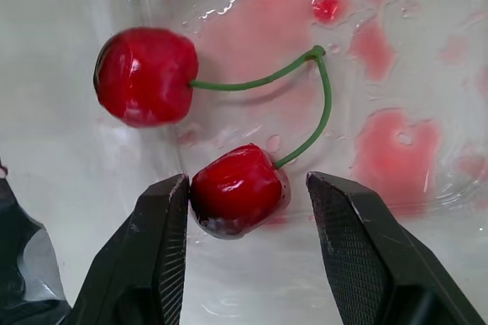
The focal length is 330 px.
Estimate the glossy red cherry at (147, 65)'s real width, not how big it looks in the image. approx. 3 cm
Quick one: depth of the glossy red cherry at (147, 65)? approx. 9 cm
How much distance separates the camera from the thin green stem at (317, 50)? approx. 10 cm
